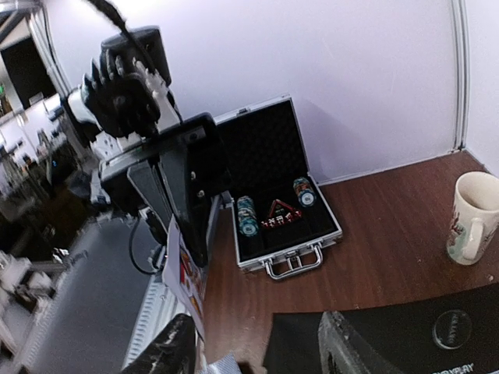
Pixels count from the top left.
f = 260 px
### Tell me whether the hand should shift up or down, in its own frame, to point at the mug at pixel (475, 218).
down

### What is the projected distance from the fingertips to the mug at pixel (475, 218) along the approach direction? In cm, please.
17.2

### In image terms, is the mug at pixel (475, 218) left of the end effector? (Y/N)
N

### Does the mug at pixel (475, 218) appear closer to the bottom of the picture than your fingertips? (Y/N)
N

